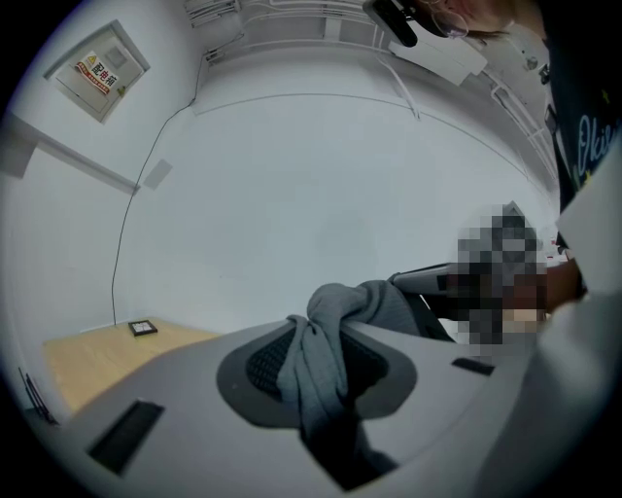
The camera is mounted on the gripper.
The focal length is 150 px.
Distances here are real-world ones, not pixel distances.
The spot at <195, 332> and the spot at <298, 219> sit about 714 mm from each other.
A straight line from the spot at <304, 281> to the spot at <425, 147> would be 1083 mm long.
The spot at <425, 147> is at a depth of 679 mm.
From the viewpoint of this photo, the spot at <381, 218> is 626 mm away.
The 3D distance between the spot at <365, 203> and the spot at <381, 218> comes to 98 mm.
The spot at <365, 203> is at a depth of 633 mm.
